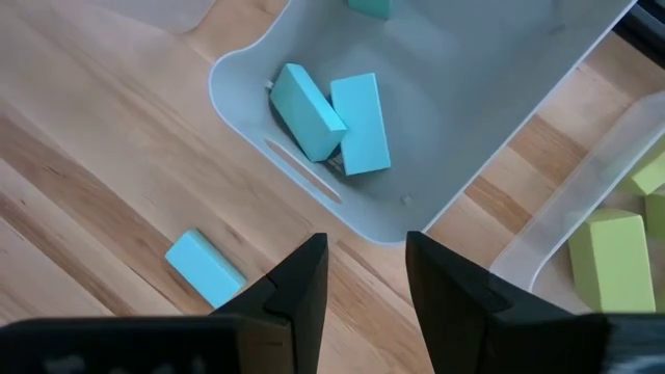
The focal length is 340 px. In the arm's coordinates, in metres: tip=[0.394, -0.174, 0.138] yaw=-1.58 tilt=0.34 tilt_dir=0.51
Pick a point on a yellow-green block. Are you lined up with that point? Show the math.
Yellow-green block: pixel (608, 240)
Where the gripper would land: (386, 202)
Error right in the picture ≈ 0.134 m
Error up in the picture ≈ -0.019 m
Picture right, in the arm's axes = (cos(yaw), sin(yaw)) = (cos(-1.58), sin(-1.58)) = (-0.009, -1.000)
Picture up, in the arm's axes = (-sin(yaw), cos(yaw)) = (1.000, -0.009)
Move = error right × picture right + error up × picture up = 0.134 × (-0.009, -1.000) + (-0.019) × (1.000, -0.009) = (-0.020, -0.134) m
New position = tip + move = (0.394, -0.174) + (-0.020, -0.134) = (0.374, -0.308) m
Length of the move = √((-0.020)² + (-0.134)²) = 0.135 m
Lined up (within 0.02 m)? 0.135 ≥ 0.02, so no
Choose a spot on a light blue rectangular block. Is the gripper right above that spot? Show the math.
Light blue rectangular block: pixel (354, 91)
Where the gripper would land: (386, 202)
Error right in the picture ≈ -0.020 m
Error up in the picture ≈ 0.073 m
Picture right, in the arm's axes = (cos(yaw), sin(yaw)) = (cos(-1.58), sin(-1.58)) = (-0.009, -1.000)
Picture up, in the arm's axes = (-sin(yaw), cos(yaw)) = (1.000, -0.009)
Move = error right × picture right + error up × picture up = -0.020 × (-0.009, -1.000) + 0.073 × (1.000, -0.009) = (0.073, 0.019) m
New position = tip + move = (0.394, -0.174) + (0.073, 0.019) = (0.467, -0.155) m
Length of the move = √(0.073² + 0.019²) = 0.075 m
Lined up (within 0.02 m)? 0.075 ≥ 0.02, so no
